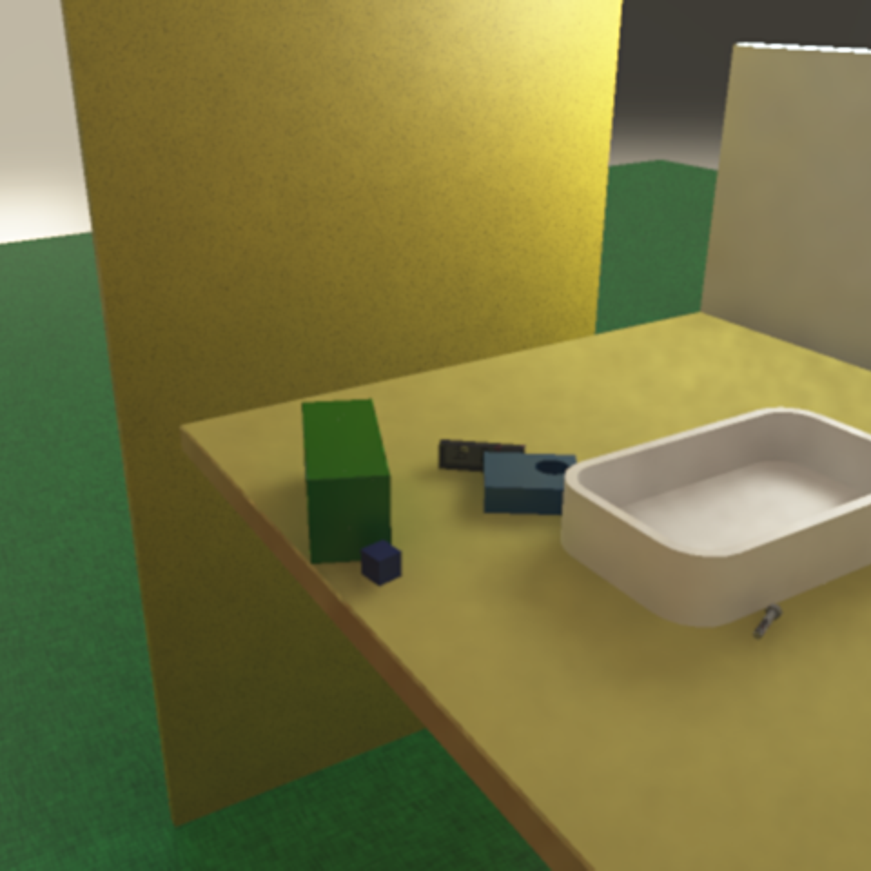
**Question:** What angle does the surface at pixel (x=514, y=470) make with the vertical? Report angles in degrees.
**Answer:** approx. 90°

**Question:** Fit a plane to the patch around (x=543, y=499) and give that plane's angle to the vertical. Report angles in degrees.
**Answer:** approx. 0°

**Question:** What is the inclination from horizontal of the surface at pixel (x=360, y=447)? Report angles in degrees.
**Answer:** approx. 0°

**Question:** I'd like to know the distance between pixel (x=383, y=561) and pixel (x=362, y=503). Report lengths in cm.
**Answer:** approx. 4.7 cm

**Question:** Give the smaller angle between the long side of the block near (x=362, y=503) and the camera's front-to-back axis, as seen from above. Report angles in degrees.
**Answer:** approx. 9°

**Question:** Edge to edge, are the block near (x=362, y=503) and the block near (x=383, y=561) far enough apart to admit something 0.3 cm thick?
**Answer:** yes

